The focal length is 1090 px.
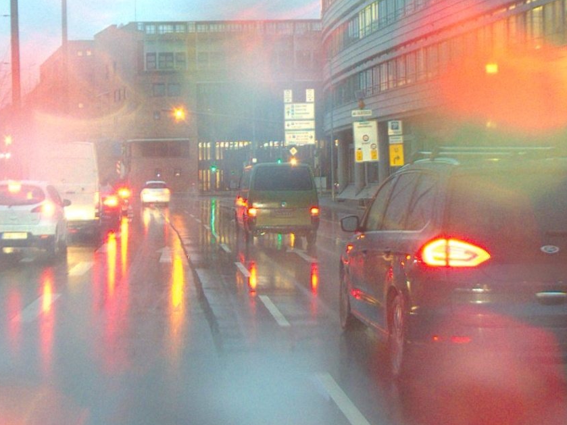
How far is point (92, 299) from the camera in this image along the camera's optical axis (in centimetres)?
2892

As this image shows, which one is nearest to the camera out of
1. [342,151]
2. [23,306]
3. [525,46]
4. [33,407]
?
[33,407]

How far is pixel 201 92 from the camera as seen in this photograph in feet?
259

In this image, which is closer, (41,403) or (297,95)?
(41,403)

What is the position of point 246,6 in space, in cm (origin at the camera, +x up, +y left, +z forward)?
(1422, 268, 7851)

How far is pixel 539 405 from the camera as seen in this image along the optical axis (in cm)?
752

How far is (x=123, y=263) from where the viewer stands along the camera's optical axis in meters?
52.2

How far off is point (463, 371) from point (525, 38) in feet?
102

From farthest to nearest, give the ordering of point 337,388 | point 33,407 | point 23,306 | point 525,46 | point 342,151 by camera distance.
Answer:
point 342,151
point 525,46
point 23,306
point 337,388
point 33,407

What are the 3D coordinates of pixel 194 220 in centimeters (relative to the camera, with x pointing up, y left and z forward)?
(-56, 648, 7940)

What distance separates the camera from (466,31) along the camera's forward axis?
46297 mm

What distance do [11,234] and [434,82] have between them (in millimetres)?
19875

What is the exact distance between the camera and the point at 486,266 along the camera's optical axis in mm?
7600

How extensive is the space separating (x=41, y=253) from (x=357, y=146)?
35.1m

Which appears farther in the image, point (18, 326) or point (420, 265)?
point (18, 326)

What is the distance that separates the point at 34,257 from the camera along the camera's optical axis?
21.2m

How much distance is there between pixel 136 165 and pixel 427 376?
4543 centimetres

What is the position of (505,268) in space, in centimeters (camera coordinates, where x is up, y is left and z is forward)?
(-36, -151, 758)

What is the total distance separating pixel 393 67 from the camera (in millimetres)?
37810

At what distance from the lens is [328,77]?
79171 mm

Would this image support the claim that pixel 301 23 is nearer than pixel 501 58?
No

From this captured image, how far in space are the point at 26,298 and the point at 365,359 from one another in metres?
15.4

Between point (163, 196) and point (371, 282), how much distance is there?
58.3 meters
